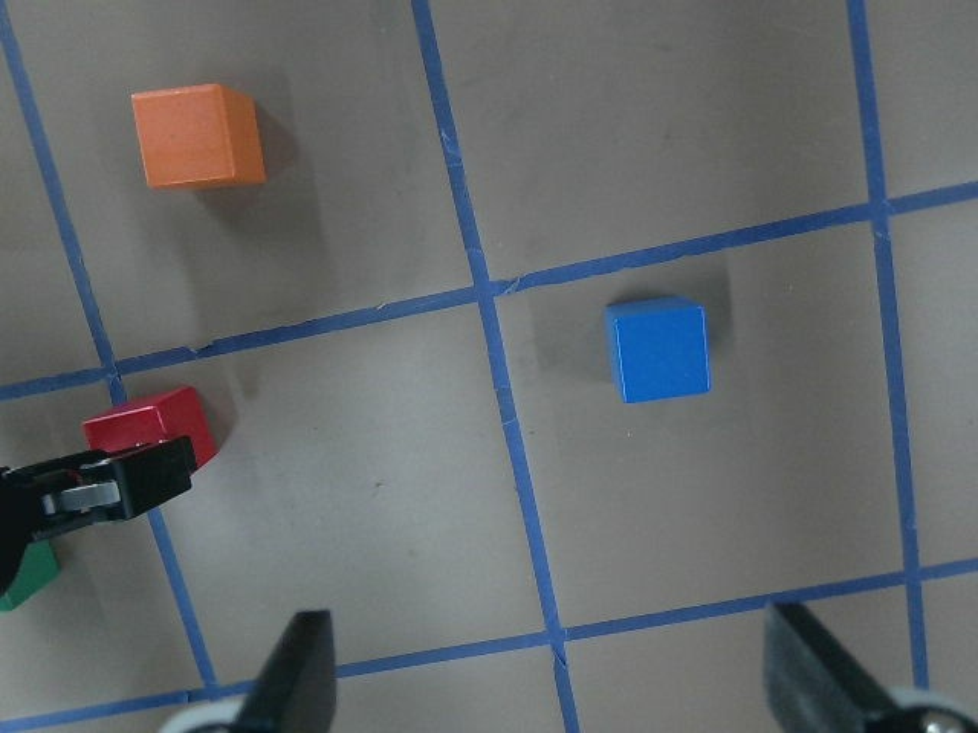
Work out how far the gripper fingertips are from the green cube. Roughly is fine. Don't use digits.
=> Forty-four centimetres.
